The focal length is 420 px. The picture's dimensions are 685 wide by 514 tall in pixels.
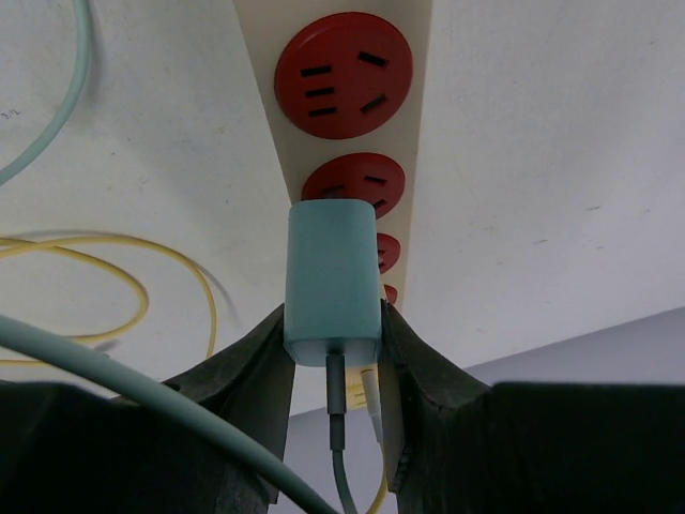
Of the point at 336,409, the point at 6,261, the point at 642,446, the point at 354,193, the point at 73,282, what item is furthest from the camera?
the point at 73,282

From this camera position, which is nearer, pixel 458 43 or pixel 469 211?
pixel 458 43

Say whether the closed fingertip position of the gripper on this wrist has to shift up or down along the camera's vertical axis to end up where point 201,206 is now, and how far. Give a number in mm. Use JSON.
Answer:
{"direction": "up", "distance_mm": 38}

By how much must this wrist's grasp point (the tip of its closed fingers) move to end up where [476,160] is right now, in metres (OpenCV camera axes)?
(0.059, -0.059, 0.029)

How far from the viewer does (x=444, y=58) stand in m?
0.13

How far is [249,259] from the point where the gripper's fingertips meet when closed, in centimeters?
8.0

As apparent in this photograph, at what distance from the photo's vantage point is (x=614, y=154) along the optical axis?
0.19 metres

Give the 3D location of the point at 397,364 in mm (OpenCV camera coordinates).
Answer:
(10, 23, 86)

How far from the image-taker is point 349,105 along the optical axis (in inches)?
4.13

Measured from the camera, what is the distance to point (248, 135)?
0.475ft

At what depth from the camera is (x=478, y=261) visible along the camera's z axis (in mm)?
263

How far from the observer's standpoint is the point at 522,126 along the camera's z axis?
0.17m

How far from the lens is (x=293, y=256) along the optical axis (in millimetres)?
126

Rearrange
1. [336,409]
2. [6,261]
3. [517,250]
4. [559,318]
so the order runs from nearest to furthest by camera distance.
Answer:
[336,409] < [6,261] < [517,250] < [559,318]

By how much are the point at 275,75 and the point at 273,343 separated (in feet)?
0.20

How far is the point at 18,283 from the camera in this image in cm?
19.4

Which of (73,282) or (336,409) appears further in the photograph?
(73,282)

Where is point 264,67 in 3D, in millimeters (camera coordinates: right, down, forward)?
(-19, -42, 94)

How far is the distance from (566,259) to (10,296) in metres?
0.32

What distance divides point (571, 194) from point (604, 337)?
1.402 ft

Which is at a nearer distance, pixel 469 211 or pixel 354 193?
pixel 354 193

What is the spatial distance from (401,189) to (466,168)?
0.05 meters

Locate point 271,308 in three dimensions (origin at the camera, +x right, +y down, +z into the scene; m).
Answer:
(-0.050, 0.034, 0.266)

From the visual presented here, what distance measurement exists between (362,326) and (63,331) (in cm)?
21.7

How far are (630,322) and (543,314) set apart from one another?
0.26 meters

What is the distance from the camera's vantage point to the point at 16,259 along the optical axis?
17.9 centimetres

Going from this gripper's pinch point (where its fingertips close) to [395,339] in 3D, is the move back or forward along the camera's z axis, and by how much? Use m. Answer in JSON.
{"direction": "back", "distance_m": 0.048}
